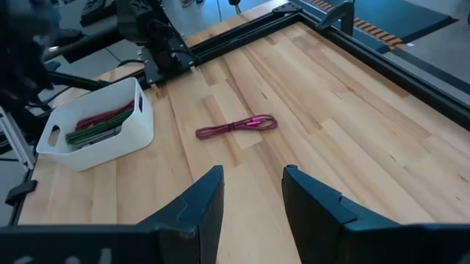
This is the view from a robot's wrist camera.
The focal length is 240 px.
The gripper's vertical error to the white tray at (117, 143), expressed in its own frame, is 11.6 cm down.
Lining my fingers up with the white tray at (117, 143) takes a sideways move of 22.6 cm to the left.
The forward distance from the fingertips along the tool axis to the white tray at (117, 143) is 31.0 cm.
